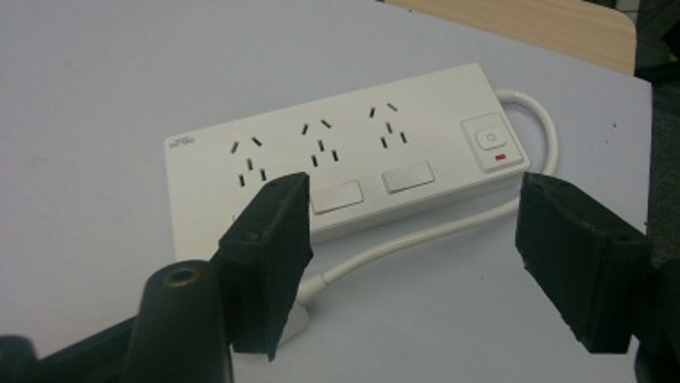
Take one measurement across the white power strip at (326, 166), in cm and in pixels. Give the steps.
Actual span ≈ 20.7 cm
Opposite edges: (173, 204), (508, 122)
Span in the image = sqrt((508 - 173)^2 + (204 - 122)^2) = 345 px
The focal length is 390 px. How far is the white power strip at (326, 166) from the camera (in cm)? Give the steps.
Distance from the camera = focal length * actual span / span in the image = 390 * 20.7 / 345 = 23.4 cm
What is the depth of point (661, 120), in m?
1.006
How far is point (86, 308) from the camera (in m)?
0.220
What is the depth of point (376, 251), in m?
0.209
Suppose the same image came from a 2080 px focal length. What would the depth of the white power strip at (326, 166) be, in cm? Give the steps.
Distance from the camera = focal length * actual span / span in the image = 2080 * 20.7 / 345 = 124.8 cm
